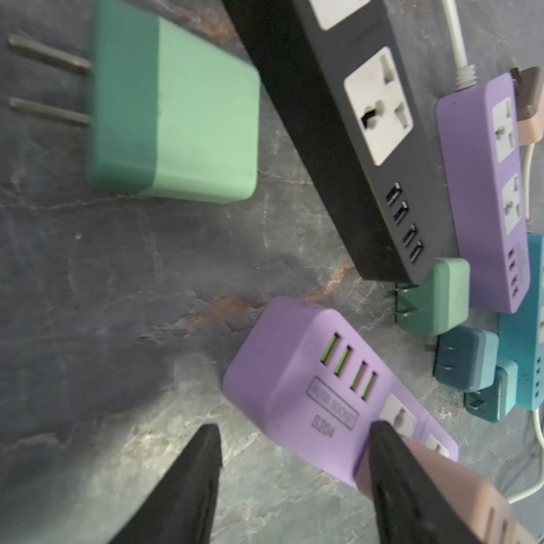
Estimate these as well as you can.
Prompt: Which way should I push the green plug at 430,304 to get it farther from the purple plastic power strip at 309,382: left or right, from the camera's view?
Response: Right.

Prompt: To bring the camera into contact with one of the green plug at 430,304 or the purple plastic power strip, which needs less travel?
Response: The purple plastic power strip.

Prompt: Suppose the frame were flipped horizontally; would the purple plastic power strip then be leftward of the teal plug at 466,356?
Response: No.

